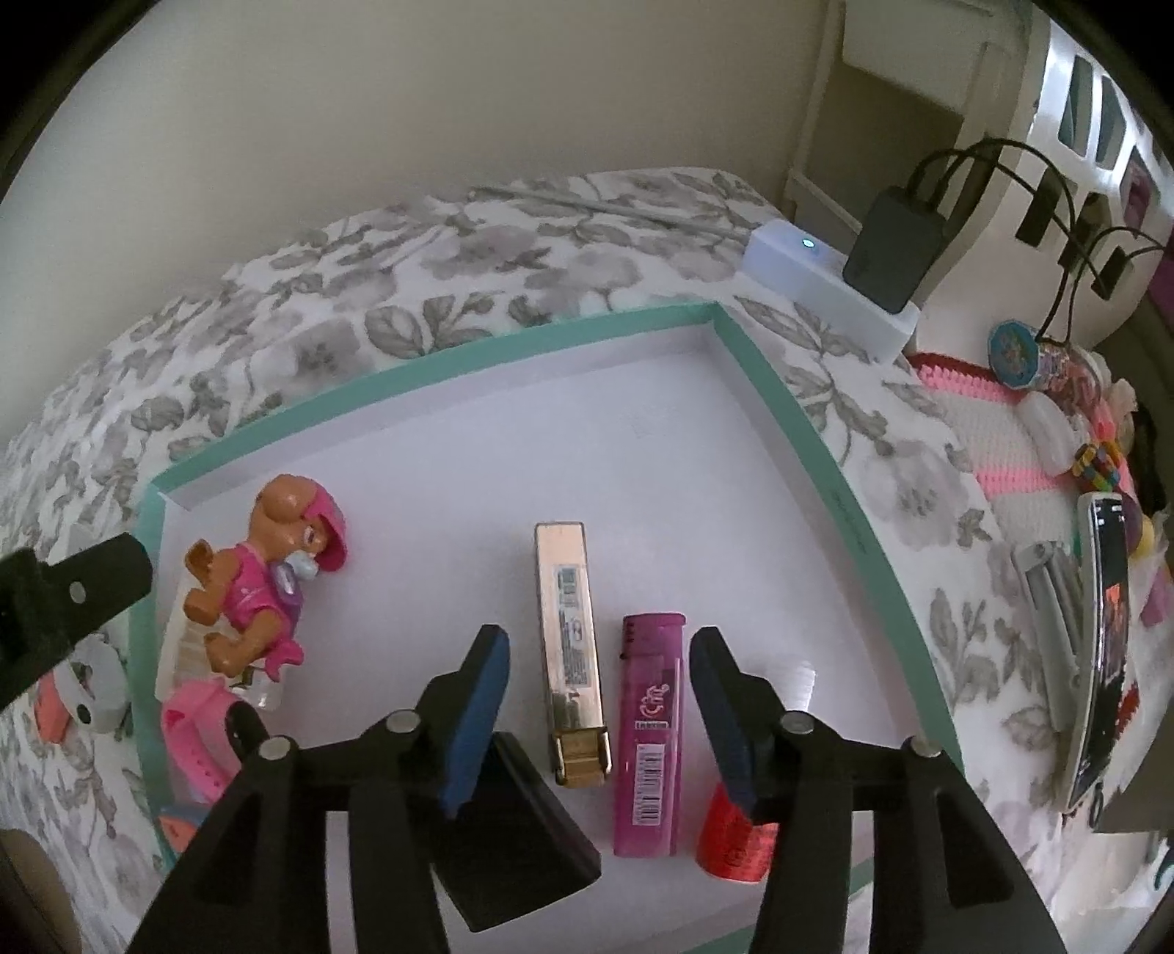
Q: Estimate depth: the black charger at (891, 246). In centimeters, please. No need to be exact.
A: about 17cm
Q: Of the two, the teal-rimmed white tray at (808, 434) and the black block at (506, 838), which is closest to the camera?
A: the black block
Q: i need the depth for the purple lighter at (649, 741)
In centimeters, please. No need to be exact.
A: about 12cm
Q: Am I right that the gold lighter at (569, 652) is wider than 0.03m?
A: no
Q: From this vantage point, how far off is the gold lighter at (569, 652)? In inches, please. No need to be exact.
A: about 5in
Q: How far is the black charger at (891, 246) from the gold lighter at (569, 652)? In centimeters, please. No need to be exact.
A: about 25cm
